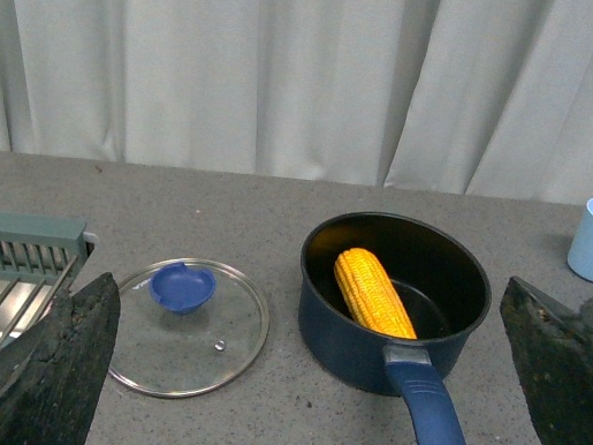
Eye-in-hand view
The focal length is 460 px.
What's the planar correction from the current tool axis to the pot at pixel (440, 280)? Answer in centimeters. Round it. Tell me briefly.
The gripper should go 17 centimetres right and 24 centimetres down.

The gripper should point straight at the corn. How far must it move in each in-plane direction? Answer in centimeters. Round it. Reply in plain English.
9 centimetres right and 22 centimetres down in the end effector's frame.

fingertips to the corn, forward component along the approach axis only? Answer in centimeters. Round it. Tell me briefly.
That'd be 25 centimetres.

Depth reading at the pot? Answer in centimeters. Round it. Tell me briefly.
48 centimetres.

